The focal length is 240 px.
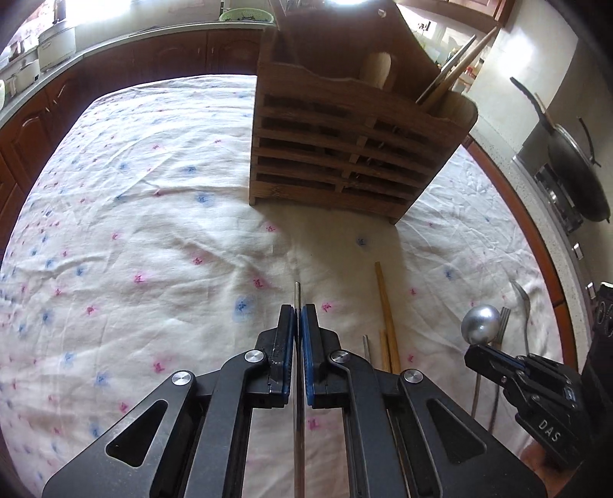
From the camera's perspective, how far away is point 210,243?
0.16 m

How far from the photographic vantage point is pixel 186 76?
873mm

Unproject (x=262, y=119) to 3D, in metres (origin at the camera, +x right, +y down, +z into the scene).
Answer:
(-0.020, -0.079, 0.126)

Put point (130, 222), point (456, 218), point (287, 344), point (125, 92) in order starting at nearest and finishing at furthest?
1. point (287, 344)
2. point (130, 222)
3. point (456, 218)
4. point (125, 92)

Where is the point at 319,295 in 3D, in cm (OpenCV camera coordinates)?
(1.7, 3.0, 16.1)

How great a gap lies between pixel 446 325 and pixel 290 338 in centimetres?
15.6

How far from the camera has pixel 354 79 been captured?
0.10 metres

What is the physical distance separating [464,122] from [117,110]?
1.434 ft

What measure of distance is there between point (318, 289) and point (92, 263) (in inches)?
6.93

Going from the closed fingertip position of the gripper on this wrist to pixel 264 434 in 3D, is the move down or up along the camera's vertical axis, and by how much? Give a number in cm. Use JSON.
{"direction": "down", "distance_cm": 7.2}

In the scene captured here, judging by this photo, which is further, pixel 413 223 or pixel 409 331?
pixel 413 223

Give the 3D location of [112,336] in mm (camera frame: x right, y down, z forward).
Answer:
(-119, 56, 113)

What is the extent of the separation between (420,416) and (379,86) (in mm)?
156

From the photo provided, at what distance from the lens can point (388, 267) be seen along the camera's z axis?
18.5cm

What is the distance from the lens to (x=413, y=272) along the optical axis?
188mm

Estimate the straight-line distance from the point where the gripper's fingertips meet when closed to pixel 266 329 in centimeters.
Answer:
2.5

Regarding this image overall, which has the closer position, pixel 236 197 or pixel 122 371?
pixel 122 371

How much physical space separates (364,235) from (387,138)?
0.284 ft

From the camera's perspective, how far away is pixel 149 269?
14.2 centimetres

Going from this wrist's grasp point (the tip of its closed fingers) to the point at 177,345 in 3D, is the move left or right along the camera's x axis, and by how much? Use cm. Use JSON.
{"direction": "left", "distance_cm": 7.1}

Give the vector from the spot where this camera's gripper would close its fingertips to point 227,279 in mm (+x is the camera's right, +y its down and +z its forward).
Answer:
(-45, -16, 22)

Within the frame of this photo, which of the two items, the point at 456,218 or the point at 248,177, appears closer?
the point at 248,177

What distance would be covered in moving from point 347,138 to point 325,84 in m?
0.04

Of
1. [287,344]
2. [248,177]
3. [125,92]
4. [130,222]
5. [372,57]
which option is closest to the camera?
[287,344]

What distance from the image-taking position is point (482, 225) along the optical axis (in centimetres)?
25.9

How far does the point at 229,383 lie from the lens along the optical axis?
6.6cm

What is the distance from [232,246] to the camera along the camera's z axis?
165mm
